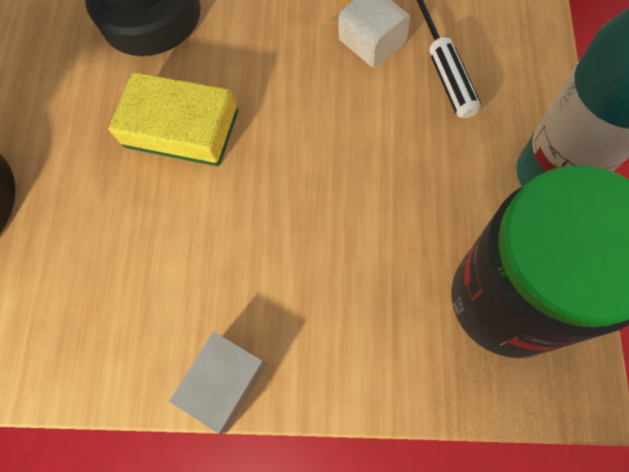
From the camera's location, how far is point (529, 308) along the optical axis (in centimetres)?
24.5

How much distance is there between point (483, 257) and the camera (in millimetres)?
270

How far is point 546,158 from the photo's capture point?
1.128 feet

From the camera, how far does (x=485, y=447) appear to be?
3.910 ft

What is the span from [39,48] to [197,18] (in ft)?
0.488

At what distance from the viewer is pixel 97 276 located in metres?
0.399

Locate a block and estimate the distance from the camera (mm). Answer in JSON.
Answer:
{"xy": [218, 383], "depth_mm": 342}

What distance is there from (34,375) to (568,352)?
0.382 meters

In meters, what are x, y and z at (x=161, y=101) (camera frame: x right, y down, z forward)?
(-0.121, -0.107, 0.409)

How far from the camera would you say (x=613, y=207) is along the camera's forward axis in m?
0.240

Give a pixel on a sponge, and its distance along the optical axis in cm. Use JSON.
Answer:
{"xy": [175, 118], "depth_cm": 40.3}

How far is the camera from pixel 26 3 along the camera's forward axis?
0.493 m

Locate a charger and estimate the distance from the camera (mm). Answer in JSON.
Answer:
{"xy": [371, 25], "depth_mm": 406}

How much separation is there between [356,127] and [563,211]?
0.701ft

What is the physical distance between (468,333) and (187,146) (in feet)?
0.820

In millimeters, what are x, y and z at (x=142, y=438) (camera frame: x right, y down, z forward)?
(-420, 495, 1265)

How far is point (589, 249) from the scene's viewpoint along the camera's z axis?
0.235 meters

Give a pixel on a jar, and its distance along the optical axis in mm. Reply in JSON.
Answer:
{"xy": [564, 263], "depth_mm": 234}
